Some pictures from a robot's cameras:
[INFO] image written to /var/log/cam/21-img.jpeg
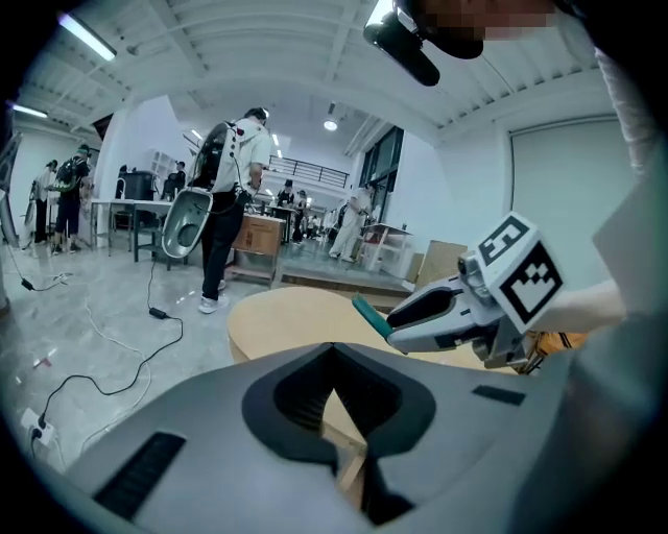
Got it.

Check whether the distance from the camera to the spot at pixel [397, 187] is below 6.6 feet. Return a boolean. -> false
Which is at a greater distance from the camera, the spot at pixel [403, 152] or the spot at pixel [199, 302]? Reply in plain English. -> It would be the spot at pixel [403, 152].
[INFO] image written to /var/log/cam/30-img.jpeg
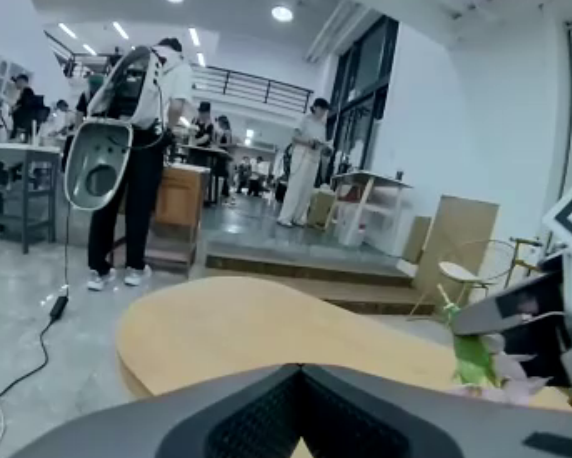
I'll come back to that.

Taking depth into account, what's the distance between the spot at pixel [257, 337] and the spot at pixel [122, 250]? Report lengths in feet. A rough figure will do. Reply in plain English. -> I'd say 5 feet.
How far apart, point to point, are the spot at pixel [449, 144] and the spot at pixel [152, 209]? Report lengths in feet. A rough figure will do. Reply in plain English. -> The distance is about 8 feet.
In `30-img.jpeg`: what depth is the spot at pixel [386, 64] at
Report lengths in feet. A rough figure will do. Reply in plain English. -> About 13 feet.
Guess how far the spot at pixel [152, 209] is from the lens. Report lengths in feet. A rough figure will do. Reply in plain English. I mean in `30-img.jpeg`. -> Depth: 5 feet.
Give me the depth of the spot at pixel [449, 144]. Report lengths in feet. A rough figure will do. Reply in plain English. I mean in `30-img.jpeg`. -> Around 7 feet.
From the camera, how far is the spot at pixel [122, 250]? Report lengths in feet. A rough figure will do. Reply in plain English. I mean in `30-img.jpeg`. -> Its depth is about 5 feet.
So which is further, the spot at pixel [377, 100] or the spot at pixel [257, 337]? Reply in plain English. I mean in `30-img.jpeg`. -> the spot at pixel [377, 100]
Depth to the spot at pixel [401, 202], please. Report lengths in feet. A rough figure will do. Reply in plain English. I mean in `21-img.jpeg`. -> Roughly 10 feet from the viewpoint.
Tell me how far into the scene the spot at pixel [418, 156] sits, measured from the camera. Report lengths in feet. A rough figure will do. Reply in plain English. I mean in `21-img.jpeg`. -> Around 8 feet.
